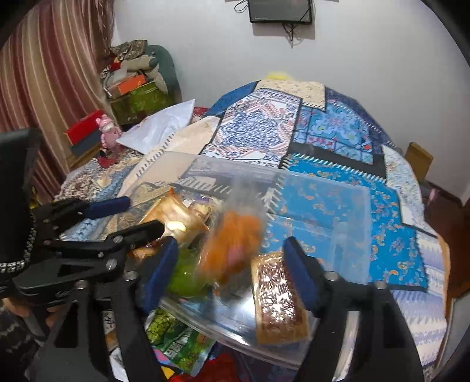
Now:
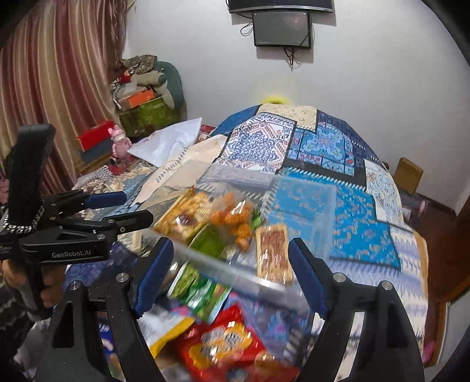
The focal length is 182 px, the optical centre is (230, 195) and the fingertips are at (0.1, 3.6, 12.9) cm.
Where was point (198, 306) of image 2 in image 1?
[177, 357]
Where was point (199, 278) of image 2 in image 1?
[176, 324]
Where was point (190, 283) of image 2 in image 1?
[165, 329]
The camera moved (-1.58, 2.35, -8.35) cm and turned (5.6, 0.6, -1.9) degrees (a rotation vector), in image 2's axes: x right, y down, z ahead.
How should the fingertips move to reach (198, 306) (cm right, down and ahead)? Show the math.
In image 1: (177, 357)
Lens distortion: too large to triangulate
Depth ~ 17.6 cm
Right of the camera ~ -3.6 cm
Down from the camera ~ 12.6 cm
Offset = (right, down, depth) - fingertips = (-3.6, 12.6, 17.6) - (0.1, 3.6, 12.9) = (-3.7, 9.0, 4.7) cm
Is that point where the fingertips would close? no
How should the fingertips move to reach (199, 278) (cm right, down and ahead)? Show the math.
In image 1: (176, 324)
Lens distortion: too large to triangulate
Depth ~ 20.1 cm
Right of the camera ~ -3.6 cm
Down from the camera ~ 10.1 cm
Offset = (right, down, depth) - fingertips = (-3.6, 10.1, 20.1) - (0.1, 3.6, 12.9) = (-3.7, 6.5, 7.2) cm
Is that point where the fingertips would close? no
